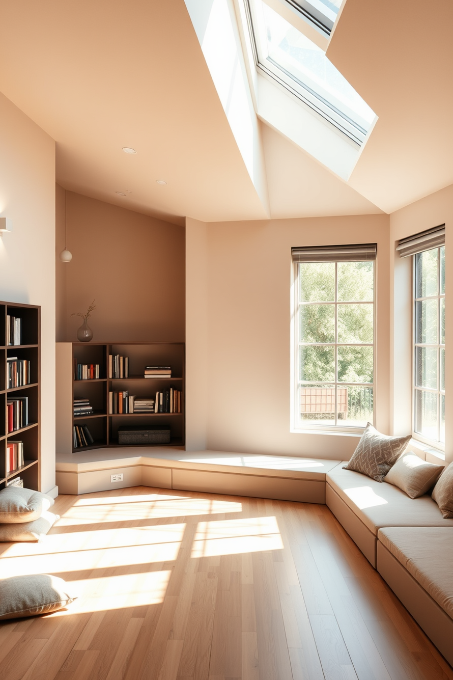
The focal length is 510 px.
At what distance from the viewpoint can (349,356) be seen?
5483mm

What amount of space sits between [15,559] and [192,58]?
10.9 ft

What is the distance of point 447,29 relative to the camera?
2.51 m

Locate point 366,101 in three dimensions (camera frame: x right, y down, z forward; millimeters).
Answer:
(904, -1535, 3345)

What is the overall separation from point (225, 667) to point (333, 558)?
1499 mm

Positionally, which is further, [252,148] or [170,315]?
[170,315]

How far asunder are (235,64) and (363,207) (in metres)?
2.16

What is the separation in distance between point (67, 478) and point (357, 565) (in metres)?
2.90

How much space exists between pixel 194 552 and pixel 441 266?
3137 mm

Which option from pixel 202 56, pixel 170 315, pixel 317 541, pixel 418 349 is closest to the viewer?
pixel 202 56

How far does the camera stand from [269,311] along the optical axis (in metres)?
5.64

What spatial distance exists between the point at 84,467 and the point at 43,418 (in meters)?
0.80

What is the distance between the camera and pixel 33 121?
427 cm

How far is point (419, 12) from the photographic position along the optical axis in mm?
2456

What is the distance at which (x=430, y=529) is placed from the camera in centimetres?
324

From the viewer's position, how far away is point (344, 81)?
4.09m

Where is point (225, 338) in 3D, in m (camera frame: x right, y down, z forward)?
(-0.01, -0.01, 5.75)

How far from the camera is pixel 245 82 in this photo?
13.5ft

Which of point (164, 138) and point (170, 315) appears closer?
point (164, 138)

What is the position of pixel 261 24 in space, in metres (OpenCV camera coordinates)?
(0.27, -2.44, 4.02)

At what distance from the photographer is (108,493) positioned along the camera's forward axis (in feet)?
16.8

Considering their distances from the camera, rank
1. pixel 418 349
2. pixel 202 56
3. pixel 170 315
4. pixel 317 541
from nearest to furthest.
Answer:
pixel 202 56 → pixel 317 541 → pixel 418 349 → pixel 170 315

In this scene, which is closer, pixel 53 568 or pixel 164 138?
pixel 53 568
